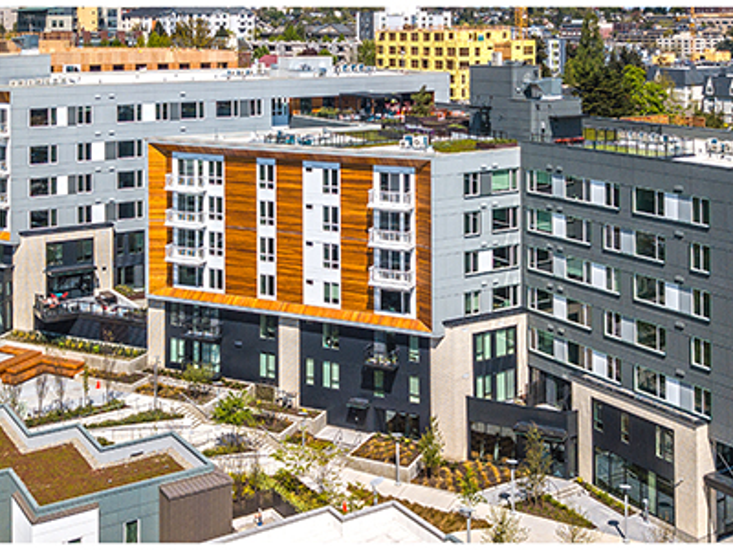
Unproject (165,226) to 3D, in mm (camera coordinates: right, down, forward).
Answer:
(-13956, -3378, 79301)

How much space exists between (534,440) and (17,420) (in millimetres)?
28715

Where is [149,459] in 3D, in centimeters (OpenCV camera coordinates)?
(-1069, 906, 5612)

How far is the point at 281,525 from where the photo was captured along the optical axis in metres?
44.5

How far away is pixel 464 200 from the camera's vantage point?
70005 mm

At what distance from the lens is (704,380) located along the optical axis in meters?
59.2

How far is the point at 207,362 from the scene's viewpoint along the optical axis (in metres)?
79.6

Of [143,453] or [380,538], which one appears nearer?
[380,538]

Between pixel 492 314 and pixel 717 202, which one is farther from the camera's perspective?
pixel 492 314

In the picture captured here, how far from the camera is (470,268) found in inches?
2786

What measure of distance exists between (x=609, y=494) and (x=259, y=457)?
67.6 feet

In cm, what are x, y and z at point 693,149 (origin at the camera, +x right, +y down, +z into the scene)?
(1975, -758, 6889)

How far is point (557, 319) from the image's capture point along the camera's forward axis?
70.2 meters

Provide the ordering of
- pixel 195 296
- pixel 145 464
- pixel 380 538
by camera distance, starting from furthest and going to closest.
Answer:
1. pixel 195 296
2. pixel 145 464
3. pixel 380 538

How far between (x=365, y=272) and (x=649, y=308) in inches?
724

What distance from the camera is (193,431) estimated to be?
7237cm

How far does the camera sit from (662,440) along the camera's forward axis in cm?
6148

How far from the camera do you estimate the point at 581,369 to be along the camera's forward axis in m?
68.3

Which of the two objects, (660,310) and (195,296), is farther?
(195,296)

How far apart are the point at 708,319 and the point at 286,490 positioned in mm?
24288

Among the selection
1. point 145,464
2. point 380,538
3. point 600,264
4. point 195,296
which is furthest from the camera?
point 195,296

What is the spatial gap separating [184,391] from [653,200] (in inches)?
1356

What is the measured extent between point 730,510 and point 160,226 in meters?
42.0
